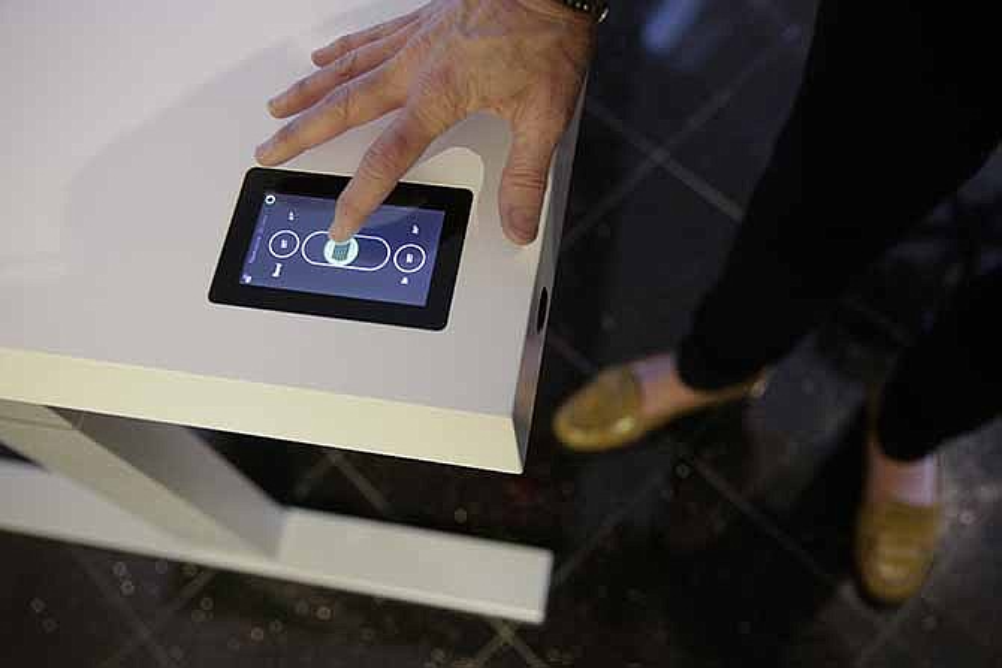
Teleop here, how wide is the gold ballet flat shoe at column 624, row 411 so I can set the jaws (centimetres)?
8.6
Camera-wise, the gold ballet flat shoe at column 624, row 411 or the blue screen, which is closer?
blue screen
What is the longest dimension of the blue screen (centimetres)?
10.9
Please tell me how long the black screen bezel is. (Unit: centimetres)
13.9
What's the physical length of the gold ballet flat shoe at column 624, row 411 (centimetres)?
23.5
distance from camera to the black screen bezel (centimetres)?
85.4
